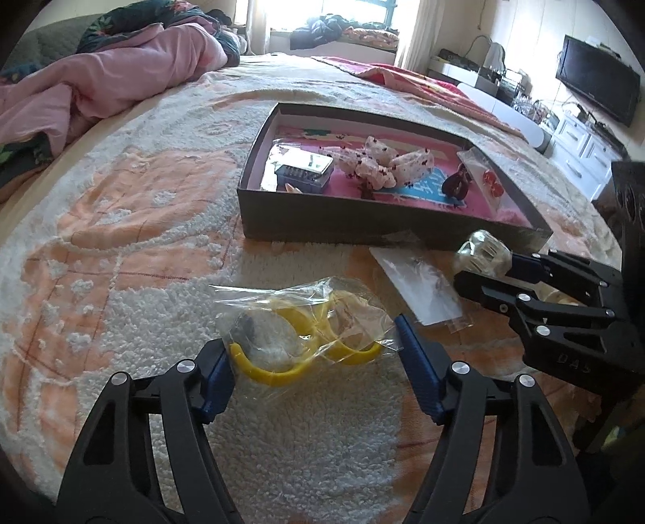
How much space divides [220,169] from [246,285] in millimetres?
149

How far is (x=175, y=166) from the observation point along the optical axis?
0.23m

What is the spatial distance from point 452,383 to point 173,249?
173mm

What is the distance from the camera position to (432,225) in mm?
160

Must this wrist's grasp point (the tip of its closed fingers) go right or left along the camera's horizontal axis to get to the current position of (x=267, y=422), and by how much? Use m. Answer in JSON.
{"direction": "left", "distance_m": 0.023}

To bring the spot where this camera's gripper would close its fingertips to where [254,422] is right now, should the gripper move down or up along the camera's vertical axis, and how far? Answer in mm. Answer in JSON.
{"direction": "down", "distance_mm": 37}

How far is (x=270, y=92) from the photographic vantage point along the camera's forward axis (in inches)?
16.55

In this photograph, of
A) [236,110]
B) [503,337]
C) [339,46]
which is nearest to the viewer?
[503,337]

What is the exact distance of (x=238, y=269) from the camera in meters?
0.15

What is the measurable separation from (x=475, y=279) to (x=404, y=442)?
0.321 ft

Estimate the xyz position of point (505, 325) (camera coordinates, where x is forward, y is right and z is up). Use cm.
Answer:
(13.7, 13.2, -4.9)

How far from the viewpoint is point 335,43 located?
1.89 m

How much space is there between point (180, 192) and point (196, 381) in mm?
186

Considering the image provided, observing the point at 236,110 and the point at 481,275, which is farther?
the point at 236,110

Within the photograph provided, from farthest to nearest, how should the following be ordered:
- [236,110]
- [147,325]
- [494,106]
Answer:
[494,106]
[236,110]
[147,325]

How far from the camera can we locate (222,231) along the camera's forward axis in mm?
167

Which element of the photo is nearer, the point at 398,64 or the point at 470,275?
the point at 470,275

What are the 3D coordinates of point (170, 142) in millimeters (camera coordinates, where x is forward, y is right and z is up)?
(269, -208, 157)

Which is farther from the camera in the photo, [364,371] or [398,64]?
[398,64]

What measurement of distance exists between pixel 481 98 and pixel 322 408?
242.3cm

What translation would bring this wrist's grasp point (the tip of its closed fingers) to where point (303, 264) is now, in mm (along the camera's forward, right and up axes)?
(25, -11, 30)

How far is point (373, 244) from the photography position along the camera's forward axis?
0.17 meters

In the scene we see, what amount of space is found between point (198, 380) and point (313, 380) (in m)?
0.06

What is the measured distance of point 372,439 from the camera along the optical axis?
0.293ft

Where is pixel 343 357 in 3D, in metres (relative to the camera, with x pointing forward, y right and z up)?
(0.094, 0.009, -0.040)

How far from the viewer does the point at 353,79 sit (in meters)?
0.65

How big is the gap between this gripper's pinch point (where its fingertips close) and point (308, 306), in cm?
3.3
